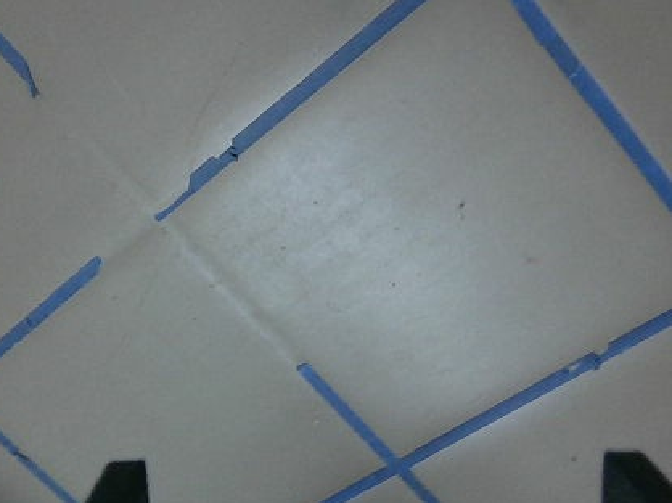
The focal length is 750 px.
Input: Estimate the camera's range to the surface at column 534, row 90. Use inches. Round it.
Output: 16 inches.
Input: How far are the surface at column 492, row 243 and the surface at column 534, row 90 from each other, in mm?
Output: 94 millimeters.
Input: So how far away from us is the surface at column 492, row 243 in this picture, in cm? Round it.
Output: 45 centimeters.
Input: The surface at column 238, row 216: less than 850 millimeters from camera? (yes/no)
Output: Yes.
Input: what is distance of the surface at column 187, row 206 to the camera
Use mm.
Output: 465 millimeters.
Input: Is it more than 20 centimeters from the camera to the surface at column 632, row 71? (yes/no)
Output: Yes.
